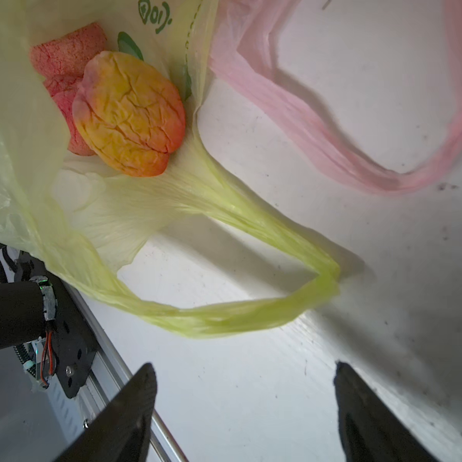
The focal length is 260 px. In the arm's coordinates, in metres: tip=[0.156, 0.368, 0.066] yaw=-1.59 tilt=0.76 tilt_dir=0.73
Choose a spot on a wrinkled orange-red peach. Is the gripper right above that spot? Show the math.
Wrinkled orange-red peach: at (128, 104)
Where the gripper would land: (302, 333)
Error right in the picture ≈ -0.085 m
Error up in the picture ≈ 0.121 m
Picture right, in the arm's axes = (cos(yaw), sin(yaw)) = (cos(-1.59), sin(-1.59)) = (-0.019, -1.000)
Picture up, in the arm's axes = (-sin(yaw), cos(yaw)) = (1.000, -0.019)
Move = error right × picture right + error up × picture up = -0.085 × (-0.019, -1.000) + 0.121 × (1.000, -0.019) = (0.123, 0.083) m
Goal = tip + move = (0.156, 0.368) + (0.123, 0.083) = (0.279, 0.451) m
Distance to move = √(0.123² + 0.083²) = 0.148 m
Lined up (within 0.02 m)? 0.148 ≥ 0.02, so no
